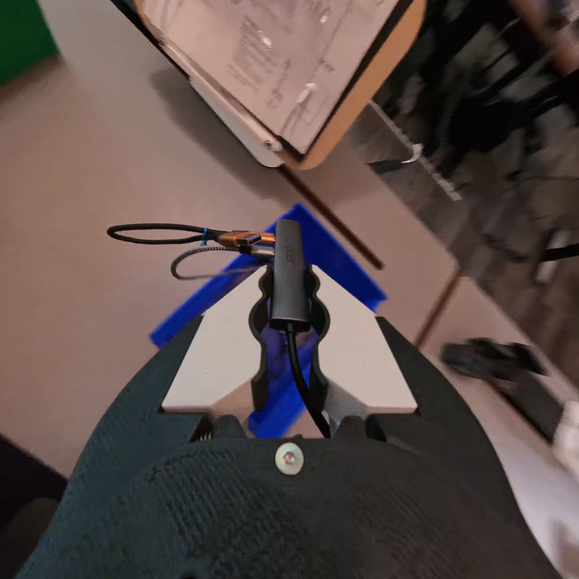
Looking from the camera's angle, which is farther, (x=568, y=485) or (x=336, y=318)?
(x=568, y=485)

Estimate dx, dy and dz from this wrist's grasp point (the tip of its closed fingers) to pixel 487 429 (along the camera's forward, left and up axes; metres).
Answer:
(0.401, -0.451, -0.334)

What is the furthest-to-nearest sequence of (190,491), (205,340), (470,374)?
(470,374) → (205,340) → (190,491)

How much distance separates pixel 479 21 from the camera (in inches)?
48.11

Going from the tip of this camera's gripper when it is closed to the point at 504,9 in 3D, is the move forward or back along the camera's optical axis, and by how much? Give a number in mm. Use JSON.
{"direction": "forward", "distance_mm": 817}

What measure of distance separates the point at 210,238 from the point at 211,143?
1.210 ft

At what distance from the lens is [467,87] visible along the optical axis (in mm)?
1721

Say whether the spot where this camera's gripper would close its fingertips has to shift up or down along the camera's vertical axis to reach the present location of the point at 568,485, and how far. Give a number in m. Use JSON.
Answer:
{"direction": "down", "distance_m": 0.499}

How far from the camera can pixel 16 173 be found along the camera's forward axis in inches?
14.04

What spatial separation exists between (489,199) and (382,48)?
198.8 centimetres

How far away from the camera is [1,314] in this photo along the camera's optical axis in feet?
1.094

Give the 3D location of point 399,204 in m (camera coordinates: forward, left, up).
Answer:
(0.563, -0.254, 0.197)

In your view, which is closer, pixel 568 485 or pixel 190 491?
pixel 190 491

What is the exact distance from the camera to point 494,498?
0.048 metres

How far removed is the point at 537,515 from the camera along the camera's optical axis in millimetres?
561

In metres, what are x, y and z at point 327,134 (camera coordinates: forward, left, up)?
(0.346, -0.053, 0.221)

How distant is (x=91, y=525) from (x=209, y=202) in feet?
1.491

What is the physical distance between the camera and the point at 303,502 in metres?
0.044

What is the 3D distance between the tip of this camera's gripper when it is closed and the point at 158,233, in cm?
34.2

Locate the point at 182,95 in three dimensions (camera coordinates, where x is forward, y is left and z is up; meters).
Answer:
(0.444, 0.196, 0.355)

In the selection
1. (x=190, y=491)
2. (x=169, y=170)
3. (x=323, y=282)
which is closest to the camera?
(x=190, y=491)

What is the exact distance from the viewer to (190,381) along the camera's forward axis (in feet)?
0.226

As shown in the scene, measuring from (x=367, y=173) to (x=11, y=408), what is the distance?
724 millimetres

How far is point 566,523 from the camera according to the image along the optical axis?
1.910 feet

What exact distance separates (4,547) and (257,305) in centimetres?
53.5

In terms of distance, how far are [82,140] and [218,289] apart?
330 millimetres
